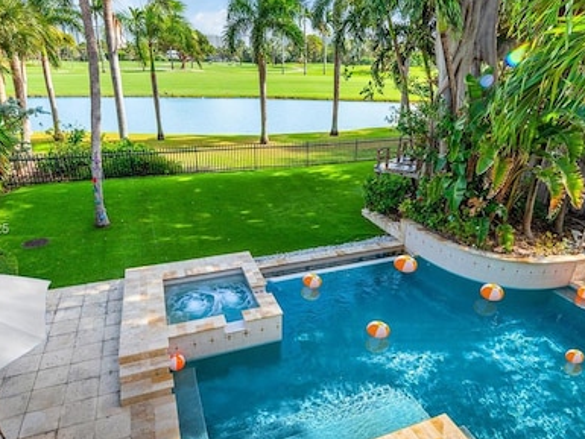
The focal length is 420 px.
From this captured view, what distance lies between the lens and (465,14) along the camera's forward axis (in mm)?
11469

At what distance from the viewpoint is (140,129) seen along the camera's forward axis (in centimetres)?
3875

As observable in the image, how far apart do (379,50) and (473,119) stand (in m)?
7.48

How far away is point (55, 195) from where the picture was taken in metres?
15.2

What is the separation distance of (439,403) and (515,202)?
310 inches

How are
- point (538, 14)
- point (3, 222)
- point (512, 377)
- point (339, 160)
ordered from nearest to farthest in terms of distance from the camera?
point (538, 14) → point (512, 377) → point (3, 222) → point (339, 160)

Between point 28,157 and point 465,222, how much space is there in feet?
53.5

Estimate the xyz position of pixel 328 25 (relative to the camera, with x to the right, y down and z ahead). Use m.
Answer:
(2.18, -11.48, 24.98)

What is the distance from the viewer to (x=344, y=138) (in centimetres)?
2967

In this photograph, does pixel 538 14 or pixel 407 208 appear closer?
pixel 538 14

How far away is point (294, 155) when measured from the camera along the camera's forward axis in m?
21.3

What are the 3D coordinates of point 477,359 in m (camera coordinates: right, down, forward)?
(3.55, 2.68, 7.84)

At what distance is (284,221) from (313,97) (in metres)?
47.8

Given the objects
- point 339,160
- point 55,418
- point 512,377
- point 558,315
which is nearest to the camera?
point 55,418

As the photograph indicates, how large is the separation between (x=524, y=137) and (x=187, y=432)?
877 centimetres

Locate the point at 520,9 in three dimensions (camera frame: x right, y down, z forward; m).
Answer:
(2.36, -2.17, 4.33)

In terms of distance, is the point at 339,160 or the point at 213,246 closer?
the point at 213,246

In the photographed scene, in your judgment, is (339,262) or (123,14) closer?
(339,262)

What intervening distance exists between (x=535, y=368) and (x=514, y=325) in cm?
133

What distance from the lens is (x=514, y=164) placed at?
10068mm

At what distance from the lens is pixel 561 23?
4.26m

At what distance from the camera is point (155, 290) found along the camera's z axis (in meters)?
8.91

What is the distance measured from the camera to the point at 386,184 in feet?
44.8
